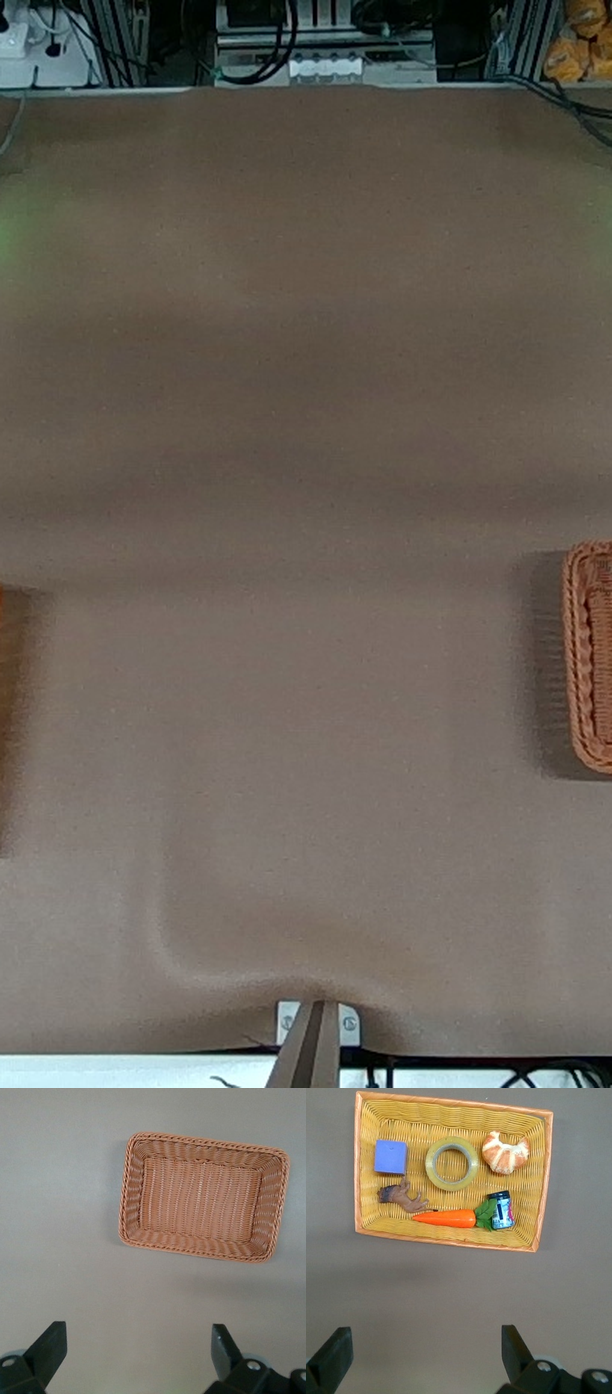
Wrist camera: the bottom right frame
Prompt: gripper aperture needed for the tape at x=453, y=1182?
Response: around 11.6 cm

Prompt: Could you estimate how far the tray at x=449, y=1102 is from the camera?
Response: around 49.5 cm

